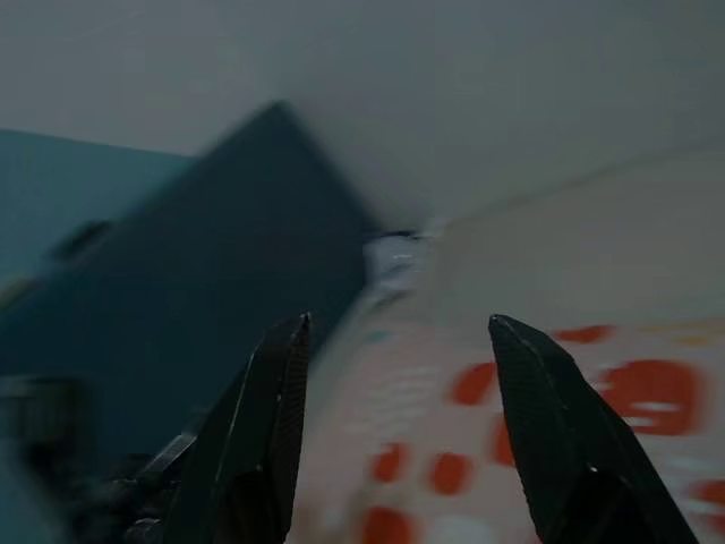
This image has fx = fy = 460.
Which of these two is further from the camera: the point at (133, 243), the point at (579, 458)?
Answer:
The point at (133, 243).
Which of these two is further from the camera: the point at (691, 411), the point at (621, 438)?
Answer:
The point at (691, 411).
Which of these two is further from the camera: the point at (638, 143), the point at (296, 330)?
Answer:
The point at (638, 143).
depth of the point at (544, 180)
Give it in m.
Answer:
0.952 metres.
The point at (691, 411) to the point at (133, 243), how far (m)?
Answer:
0.890 metres.
What is the Euclidean distance between the point at (638, 143) and the point at (296, 330) (m)?
Answer:
0.945 metres.
Quick check: how far is the point at (544, 180) from the point at (621, 438) (m)?
Answer:
0.968 metres.
